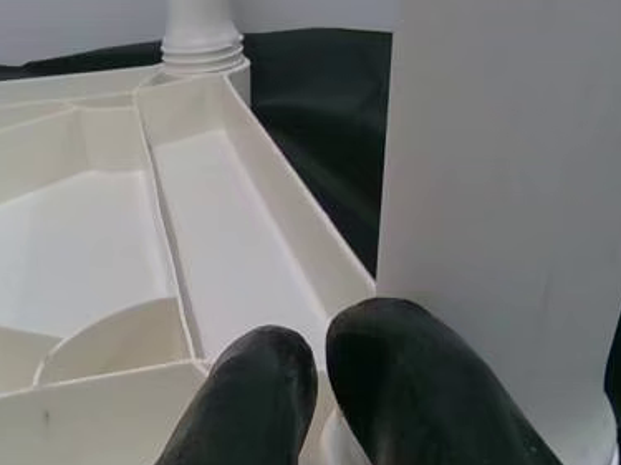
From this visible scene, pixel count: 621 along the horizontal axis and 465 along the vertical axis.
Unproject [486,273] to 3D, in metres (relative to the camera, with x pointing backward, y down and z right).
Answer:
(-0.092, 0.006, 0.024)

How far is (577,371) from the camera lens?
3.76 inches

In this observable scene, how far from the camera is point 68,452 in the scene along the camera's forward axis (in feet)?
0.41

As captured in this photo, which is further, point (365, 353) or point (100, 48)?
point (100, 48)

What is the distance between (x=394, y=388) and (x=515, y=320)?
1.02 inches

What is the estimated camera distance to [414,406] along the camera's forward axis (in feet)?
0.23

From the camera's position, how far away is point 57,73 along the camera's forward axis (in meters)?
0.48

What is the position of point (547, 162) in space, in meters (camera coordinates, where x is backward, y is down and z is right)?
(-0.083, -0.008, 0.029)

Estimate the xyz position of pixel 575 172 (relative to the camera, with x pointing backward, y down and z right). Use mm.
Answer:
(-84, -7, 32)

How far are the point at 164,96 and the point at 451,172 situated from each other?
282mm

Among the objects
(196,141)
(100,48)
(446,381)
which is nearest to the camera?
(446,381)

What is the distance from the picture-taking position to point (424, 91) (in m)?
0.09

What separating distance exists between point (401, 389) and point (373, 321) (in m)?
0.01

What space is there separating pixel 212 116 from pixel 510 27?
290mm

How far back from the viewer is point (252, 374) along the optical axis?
7.6cm

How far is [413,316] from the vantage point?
8.5 centimetres

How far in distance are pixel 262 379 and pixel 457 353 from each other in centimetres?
2.3

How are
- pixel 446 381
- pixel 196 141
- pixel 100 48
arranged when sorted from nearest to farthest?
pixel 446 381 → pixel 196 141 → pixel 100 48

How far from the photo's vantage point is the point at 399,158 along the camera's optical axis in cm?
9.5

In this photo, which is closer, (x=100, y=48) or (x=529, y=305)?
(x=529, y=305)

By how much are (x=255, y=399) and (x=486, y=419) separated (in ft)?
0.08

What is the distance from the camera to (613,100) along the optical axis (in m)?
0.08
